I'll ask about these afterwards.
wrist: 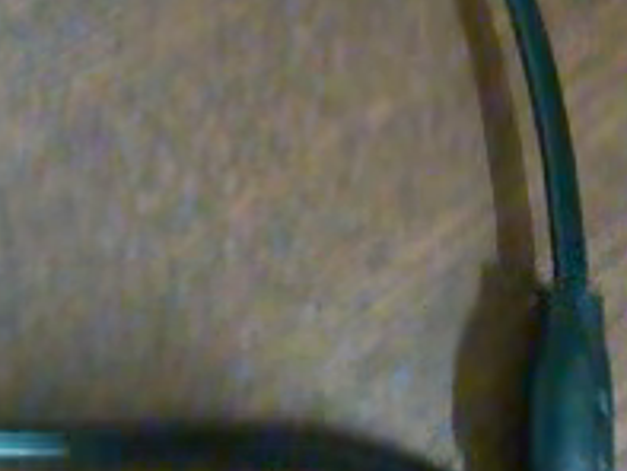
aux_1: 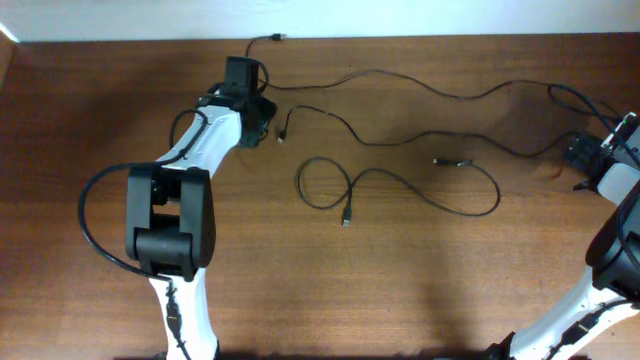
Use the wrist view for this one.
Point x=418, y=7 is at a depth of 0.132 meters.
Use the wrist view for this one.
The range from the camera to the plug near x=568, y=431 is 0.115 meters.
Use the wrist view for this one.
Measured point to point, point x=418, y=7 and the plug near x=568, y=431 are 0.053 meters apart.
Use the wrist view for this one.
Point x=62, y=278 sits 0.111 meters from the camera.
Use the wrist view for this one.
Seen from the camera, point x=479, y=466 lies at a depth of 0.116 meters.
